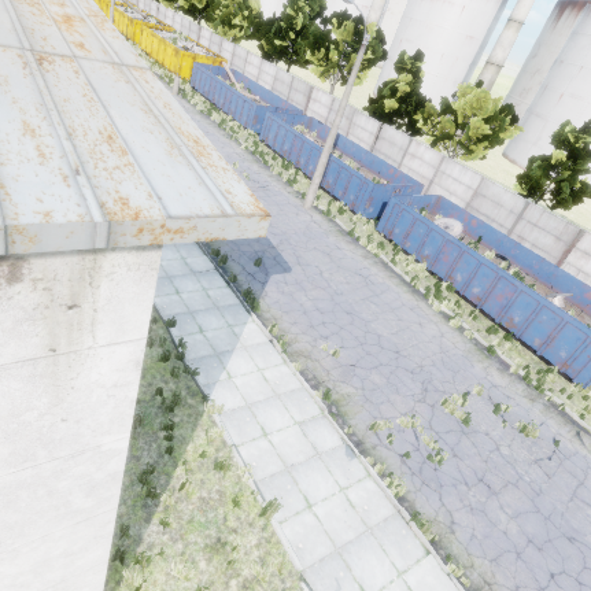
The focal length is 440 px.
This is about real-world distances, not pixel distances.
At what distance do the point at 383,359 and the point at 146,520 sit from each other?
927cm

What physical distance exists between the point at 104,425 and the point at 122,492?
615 cm

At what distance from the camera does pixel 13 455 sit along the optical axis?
3.76 m

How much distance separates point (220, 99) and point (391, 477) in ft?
108

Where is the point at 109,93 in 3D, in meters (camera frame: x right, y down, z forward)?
(-1.66, -1.80, 3.67)

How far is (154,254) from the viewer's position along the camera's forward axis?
325cm

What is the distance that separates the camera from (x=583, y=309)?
2123 centimetres

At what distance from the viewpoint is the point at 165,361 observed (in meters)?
12.3

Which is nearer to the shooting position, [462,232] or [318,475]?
[318,475]

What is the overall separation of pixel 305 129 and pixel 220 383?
86.3 ft

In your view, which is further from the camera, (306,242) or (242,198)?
(306,242)

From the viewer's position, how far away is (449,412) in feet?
47.9

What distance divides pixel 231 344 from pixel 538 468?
32.2 feet

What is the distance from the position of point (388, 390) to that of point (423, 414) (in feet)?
3.98

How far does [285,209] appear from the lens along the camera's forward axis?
2347cm

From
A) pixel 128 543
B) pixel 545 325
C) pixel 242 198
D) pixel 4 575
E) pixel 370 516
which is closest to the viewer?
pixel 242 198

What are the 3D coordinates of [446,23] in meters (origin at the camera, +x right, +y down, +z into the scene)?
(20.44, -37.16, 58.71)

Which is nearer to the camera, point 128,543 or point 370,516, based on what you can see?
point 128,543

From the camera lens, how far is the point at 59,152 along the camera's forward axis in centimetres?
274

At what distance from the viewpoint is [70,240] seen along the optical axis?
7.75ft

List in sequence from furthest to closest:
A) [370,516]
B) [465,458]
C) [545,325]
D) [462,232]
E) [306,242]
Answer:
1. [462,232]
2. [306,242]
3. [545,325]
4. [465,458]
5. [370,516]

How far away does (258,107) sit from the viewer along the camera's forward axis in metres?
31.5

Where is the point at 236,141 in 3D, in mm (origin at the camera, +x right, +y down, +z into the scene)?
(-4248, -11003, 30275)
